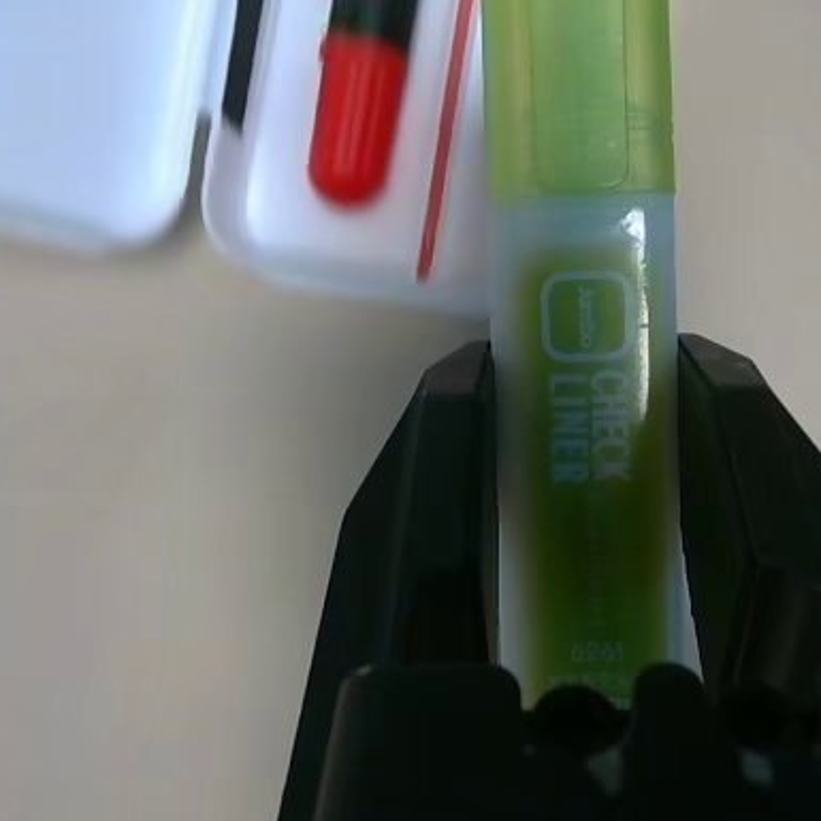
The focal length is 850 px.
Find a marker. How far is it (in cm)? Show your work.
Location: (365, 47)
Endpoints: (333, 5), (415, 18)
Span in the image = √((415 − 333)² + (18 − 5)²) = 83 px
Real span ≈ 1.7 cm
Depth = focal length × real span ÷ span in the image = 850 × 1.7 ÷ 83 = 17.4 cm
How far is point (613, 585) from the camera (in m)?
0.110
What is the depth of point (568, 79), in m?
0.109
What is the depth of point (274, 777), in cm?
18.1
